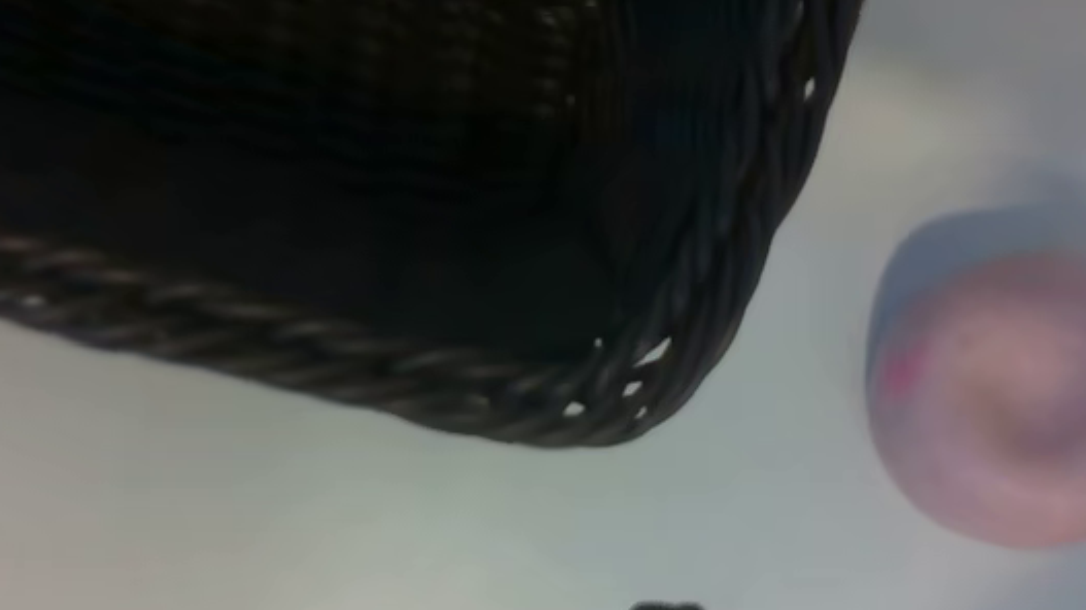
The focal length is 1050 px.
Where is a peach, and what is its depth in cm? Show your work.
Pixel: (1023, 398)
Edge pixels: (1020, 256), (1020, 547)
Apparent size = 547 - 256 = 291 px
Real size ≈ 5.5 cm
Distance from the camera = focal length · real size / apparent size = 1050 · 5.5 / 291 = 19.8 cm
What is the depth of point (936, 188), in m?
0.216
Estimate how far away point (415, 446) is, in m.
0.219
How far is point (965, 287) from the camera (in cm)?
20.0
